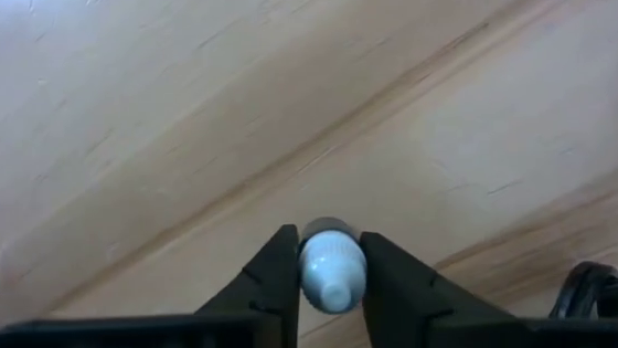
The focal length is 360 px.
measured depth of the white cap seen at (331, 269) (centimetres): 8.0
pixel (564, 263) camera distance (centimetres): 11.1
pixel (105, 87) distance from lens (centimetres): 13.5
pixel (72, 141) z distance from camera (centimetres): 13.8
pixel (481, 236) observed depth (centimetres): 11.5
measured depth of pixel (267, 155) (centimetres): 12.5
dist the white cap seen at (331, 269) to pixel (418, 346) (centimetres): 2.5
